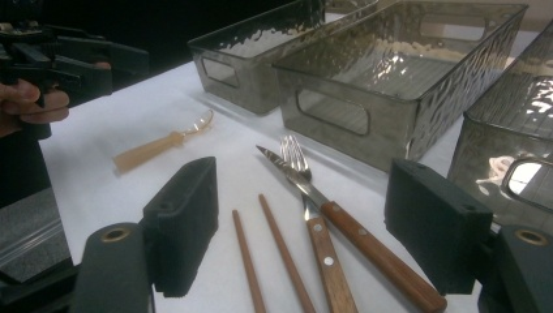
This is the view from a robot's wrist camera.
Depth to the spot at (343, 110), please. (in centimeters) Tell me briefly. 27.1 cm from the camera.
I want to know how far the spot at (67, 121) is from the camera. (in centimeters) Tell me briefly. Its depth is about 44.2 cm.
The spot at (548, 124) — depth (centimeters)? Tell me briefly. Maybe 26.8 cm.
